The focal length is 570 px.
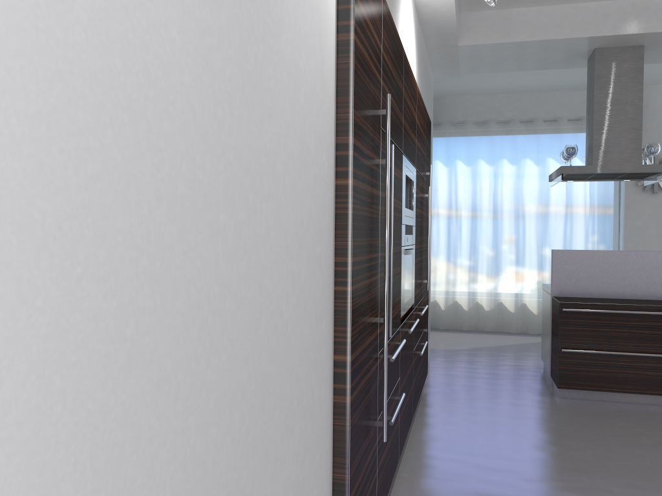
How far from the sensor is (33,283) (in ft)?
2.04

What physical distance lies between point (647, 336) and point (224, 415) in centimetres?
473

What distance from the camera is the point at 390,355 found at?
9.07 feet

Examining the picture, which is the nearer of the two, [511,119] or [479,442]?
[479,442]

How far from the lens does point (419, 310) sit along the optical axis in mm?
4544

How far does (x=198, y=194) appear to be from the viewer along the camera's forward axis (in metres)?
0.99

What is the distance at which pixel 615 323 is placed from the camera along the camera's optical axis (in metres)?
4.90

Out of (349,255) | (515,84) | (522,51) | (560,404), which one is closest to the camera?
(349,255)

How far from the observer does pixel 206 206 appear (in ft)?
3.36

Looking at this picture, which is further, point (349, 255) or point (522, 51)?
point (522, 51)

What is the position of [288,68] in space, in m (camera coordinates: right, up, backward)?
(-0.11, 0.46, -1.46)

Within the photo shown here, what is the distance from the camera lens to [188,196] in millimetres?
957

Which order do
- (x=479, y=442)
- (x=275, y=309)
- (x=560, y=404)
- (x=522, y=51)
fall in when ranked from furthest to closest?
(x=522, y=51)
(x=560, y=404)
(x=479, y=442)
(x=275, y=309)

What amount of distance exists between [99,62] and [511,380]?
5585 mm

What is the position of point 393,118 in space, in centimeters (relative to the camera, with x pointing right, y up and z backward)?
(32, 66, -290)

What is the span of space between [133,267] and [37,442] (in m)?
0.26

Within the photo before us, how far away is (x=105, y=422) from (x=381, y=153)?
6.47 feet

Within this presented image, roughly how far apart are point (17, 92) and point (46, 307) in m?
0.23

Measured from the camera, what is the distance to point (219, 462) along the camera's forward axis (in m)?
1.09

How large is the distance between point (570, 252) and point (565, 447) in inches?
83.5

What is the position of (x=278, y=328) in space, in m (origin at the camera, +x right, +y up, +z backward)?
(-0.13, -0.20, -1.41)

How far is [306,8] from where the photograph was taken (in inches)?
63.0

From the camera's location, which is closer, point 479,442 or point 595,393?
point 479,442
